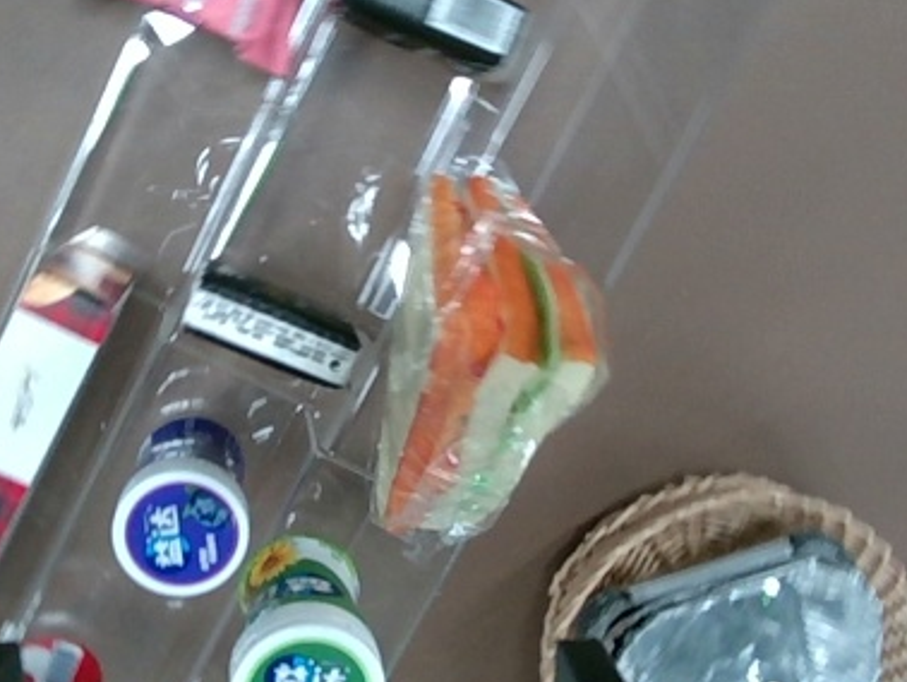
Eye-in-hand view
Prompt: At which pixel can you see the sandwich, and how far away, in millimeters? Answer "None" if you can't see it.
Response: <488, 356>, 289 mm

